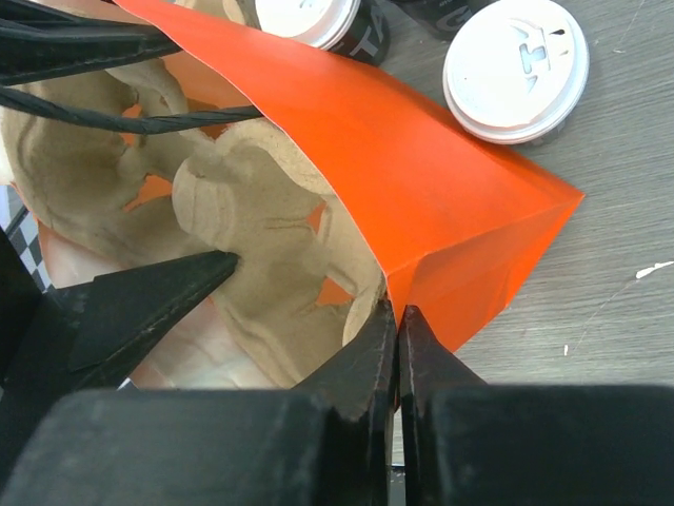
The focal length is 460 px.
Q1. aim check on the black cup near (363, 44), tolerance 1in
Write 1 for yes and 0 for no.
A1. 0

Q2. For the lid near (311, 21), what's the left/right correction for the gripper?
A2. Estimate: 2.6in to the left.

